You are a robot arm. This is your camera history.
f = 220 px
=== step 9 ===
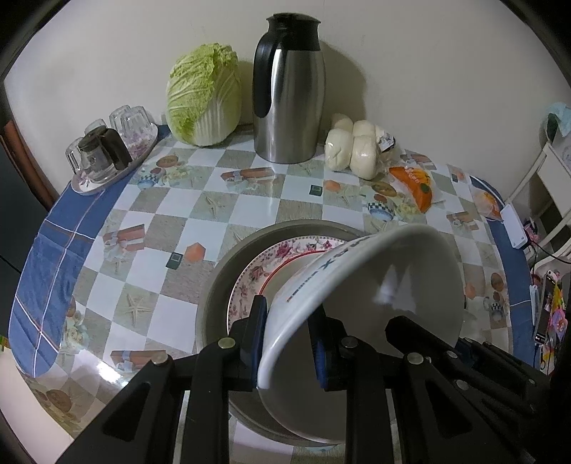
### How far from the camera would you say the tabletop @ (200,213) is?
12.5 in

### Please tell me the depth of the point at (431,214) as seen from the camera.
13.6 in

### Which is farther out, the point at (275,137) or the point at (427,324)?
the point at (275,137)

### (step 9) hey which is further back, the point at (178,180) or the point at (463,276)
the point at (178,180)

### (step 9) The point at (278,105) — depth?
11.7 in

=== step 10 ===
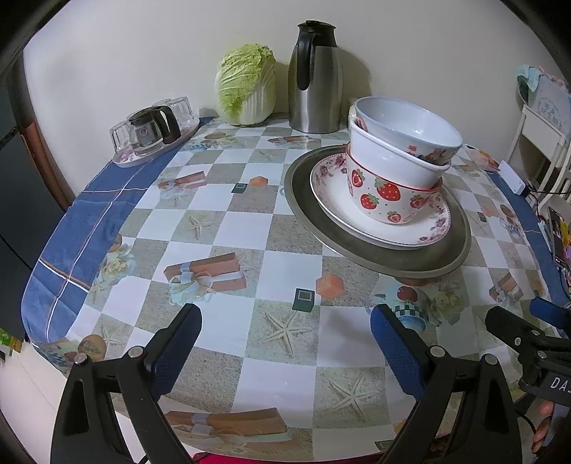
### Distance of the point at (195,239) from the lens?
10.6 in

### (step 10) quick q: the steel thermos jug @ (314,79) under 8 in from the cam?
no

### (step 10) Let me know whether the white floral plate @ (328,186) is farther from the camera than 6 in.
yes

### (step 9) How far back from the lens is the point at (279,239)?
9.3 in

